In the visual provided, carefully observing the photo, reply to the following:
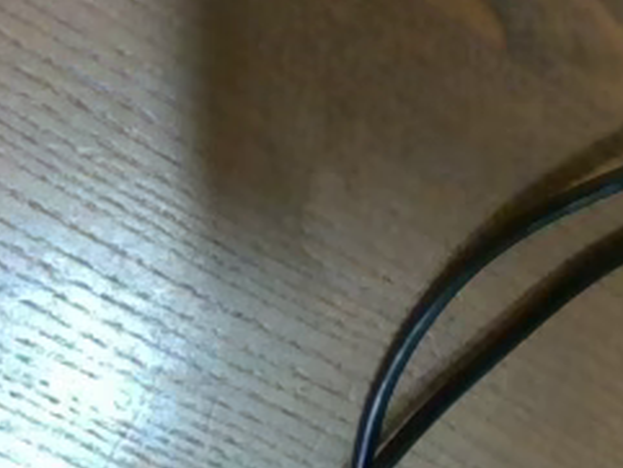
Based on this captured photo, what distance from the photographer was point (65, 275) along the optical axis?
0.574ft

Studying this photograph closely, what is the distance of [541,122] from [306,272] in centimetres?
5.7

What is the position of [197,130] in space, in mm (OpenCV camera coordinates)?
(-21, -20, 169)

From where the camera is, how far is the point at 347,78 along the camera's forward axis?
0.167 m

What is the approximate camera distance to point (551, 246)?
174 millimetres

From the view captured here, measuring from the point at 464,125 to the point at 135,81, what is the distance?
6.3 centimetres

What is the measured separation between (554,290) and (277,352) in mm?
60

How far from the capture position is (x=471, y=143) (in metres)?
0.169

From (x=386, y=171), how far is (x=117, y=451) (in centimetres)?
8.2

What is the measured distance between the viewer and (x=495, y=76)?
167 millimetres

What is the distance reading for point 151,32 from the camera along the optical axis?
16.5 centimetres

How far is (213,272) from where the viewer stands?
0.573 ft

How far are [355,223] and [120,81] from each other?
5.2 centimetres

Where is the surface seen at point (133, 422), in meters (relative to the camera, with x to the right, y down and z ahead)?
(-0.037, 0.040, 0.182)

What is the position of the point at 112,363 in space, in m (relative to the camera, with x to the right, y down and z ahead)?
(-0.040, 0.027, 0.179)

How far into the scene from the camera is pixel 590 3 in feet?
0.537

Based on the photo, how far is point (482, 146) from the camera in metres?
0.169

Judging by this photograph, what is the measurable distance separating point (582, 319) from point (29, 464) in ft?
0.402
